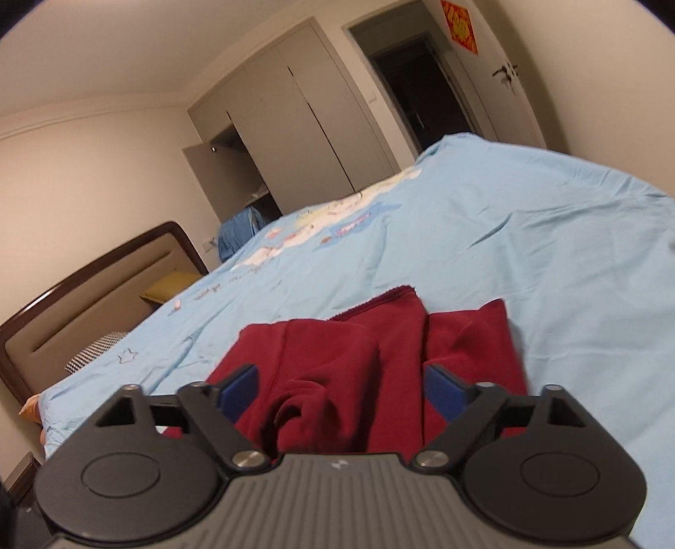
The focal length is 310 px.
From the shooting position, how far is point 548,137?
1893 millimetres

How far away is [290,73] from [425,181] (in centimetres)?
245.6

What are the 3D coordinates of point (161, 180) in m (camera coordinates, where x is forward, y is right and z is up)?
(2.403, -1.648, 1.032)

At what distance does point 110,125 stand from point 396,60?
11.410 ft

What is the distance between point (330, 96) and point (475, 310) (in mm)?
2855

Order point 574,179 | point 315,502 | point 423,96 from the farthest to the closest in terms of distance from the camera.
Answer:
1. point 423,96
2. point 574,179
3. point 315,502

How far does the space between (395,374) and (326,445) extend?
0.308 feet

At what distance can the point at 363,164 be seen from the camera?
106.61 inches

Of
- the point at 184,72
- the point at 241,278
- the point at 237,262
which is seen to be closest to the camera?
the point at 241,278

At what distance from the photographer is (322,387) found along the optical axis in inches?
8.35

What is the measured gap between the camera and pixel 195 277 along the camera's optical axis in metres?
1.95

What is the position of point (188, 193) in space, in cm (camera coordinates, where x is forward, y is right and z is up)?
(267.6, -147.8, 96.3)

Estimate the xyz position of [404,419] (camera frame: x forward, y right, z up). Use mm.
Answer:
(192, 42, -84)

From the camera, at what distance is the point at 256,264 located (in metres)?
1.24

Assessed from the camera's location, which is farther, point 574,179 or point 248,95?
point 248,95

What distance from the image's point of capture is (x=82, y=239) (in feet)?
5.37

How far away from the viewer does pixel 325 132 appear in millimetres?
2635

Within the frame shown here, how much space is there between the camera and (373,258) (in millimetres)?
521

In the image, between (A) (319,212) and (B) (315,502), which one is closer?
(B) (315,502)

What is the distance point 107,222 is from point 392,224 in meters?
2.29

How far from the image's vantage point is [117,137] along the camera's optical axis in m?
2.00

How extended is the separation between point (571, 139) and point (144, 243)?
3.21 meters

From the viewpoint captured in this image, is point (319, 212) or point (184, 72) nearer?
point (319, 212)
